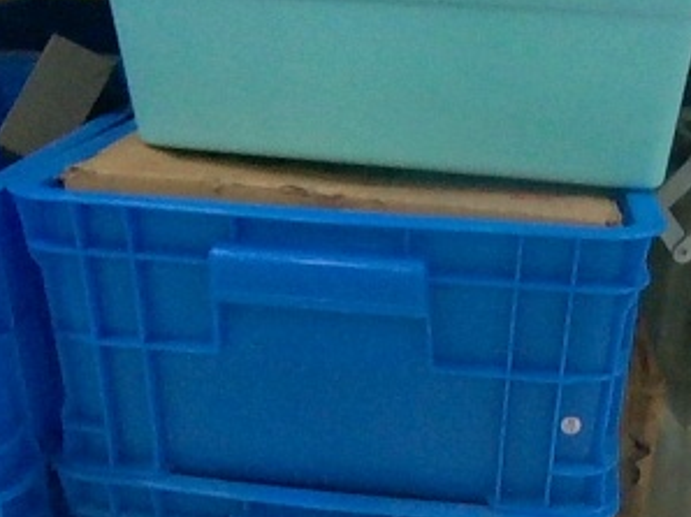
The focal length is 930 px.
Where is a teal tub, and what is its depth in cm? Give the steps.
Location: (346, 54)
Edge pixels: (121, 43), (685, 77)
Size in the image = sqrt((685 - 121)^2 + (77 - 43)^2) = 565 px
True size: about 29.9 cm
Distance = focal length * true size / size in the image = 930 * 29.9 / 565 = 49.2 cm
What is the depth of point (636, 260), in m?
0.43
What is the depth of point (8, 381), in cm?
48.3
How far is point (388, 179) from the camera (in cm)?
52.3
